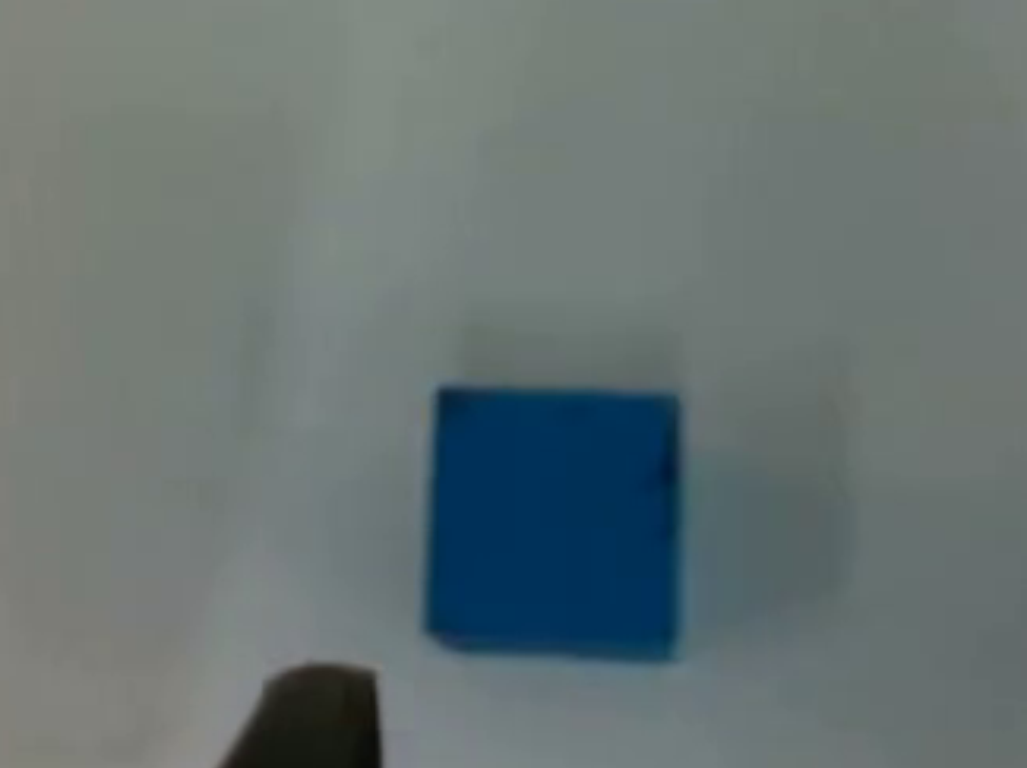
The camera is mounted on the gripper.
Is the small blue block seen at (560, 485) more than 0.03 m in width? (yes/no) Yes
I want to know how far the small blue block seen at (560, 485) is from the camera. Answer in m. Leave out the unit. 0.376
